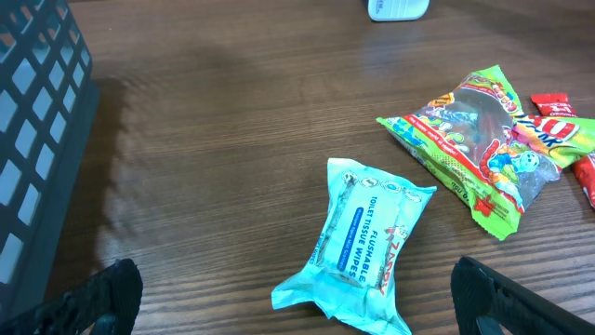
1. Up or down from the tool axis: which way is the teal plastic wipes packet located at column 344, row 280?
down
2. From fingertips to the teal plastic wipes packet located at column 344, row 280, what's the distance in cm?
approximately 9 cm
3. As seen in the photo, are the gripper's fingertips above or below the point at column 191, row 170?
below
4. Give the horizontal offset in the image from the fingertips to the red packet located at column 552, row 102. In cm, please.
right: 27 cm
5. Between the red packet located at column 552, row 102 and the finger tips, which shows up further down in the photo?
the finger tips
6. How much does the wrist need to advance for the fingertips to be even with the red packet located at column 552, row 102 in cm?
approximately 25 cm
